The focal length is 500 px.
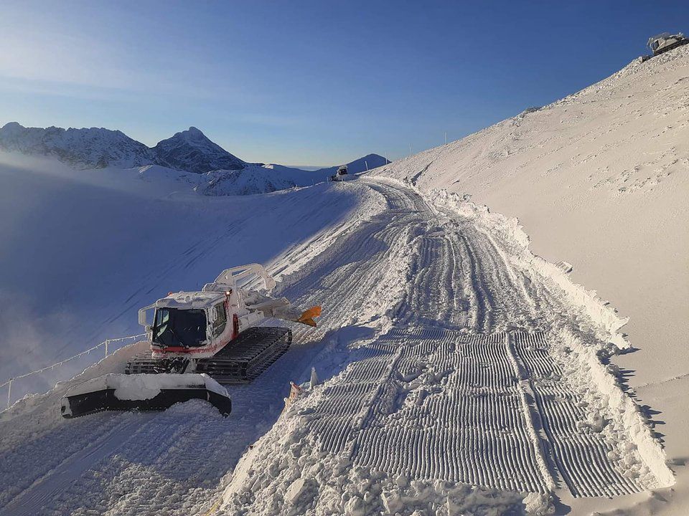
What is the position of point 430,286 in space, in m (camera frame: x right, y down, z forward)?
(2.17, 0.71, 12.45)

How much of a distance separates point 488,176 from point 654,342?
20623 mm

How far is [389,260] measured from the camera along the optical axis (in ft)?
51.8

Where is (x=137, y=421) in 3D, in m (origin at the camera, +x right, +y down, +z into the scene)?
(-2.99, 2.37, 7.14)

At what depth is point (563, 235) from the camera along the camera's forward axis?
13297 millimetres

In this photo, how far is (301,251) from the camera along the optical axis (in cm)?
2159

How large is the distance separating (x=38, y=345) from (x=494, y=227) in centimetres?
1622

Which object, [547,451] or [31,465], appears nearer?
[547,451]

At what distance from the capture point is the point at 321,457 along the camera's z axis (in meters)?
5.22

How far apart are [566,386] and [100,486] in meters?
5.85

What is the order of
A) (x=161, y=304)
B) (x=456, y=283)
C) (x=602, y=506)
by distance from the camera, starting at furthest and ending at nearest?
(x=456, y=283) > (x=161, y=304) > (x=602, y=506)

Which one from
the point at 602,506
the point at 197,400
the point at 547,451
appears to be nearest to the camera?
the point at 602,506

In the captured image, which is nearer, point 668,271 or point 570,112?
point 668,271

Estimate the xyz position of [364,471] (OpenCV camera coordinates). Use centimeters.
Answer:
(19, 207, 479)

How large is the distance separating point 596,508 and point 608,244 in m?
8.21

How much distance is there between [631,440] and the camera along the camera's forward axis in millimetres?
5012

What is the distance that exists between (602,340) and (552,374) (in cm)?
115

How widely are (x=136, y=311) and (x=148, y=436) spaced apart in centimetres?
1271

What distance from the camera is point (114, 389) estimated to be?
7.36 m

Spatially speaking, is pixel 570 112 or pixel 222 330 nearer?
pixel 222 330

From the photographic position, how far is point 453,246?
1648 centimetres

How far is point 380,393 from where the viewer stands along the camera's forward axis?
22.4 ft

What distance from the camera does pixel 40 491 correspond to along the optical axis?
18.4ft
